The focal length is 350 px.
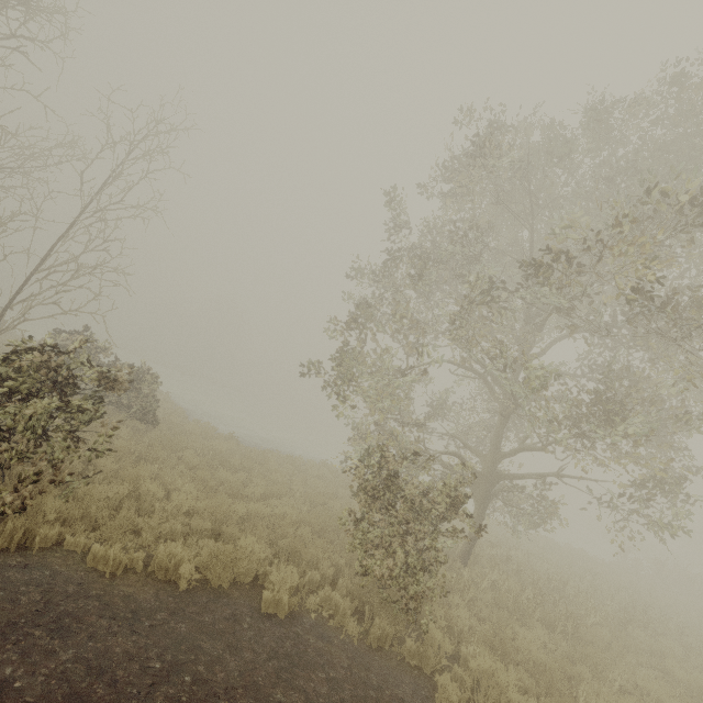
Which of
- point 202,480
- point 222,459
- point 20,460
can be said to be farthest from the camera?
point 222,459

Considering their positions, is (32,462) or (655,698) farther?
(655,698)

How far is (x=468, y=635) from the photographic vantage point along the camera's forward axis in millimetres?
6844

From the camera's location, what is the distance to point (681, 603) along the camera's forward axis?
1717 centimetres

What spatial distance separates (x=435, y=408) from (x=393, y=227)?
735 cm

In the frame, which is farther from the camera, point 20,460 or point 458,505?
point 458,505

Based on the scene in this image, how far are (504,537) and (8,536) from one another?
1738 cm

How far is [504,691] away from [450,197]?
36.9ft

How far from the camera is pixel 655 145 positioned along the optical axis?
920 centimetres

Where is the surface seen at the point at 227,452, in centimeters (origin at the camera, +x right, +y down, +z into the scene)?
(-478, 389, 1360)

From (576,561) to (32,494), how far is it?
22.3m

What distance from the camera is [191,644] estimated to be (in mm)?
4488

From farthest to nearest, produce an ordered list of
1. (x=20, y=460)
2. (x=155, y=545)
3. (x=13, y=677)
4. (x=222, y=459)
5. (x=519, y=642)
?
(x=222, y=459) > (x=519, y=642) > (x=155, y=545) > (x=20, y=460) > (x=13, y=677)

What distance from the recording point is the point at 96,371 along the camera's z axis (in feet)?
21.5

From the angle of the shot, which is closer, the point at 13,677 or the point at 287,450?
the point at 13,677

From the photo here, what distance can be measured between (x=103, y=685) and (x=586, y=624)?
1043 cm

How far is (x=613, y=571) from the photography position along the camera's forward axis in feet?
60.6

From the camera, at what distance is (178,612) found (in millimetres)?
4941

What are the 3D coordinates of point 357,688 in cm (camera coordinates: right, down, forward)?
(8, 458, 479)

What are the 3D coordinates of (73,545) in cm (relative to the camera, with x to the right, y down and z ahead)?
(-428, 298, 540)

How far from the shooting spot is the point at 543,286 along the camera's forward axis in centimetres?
691
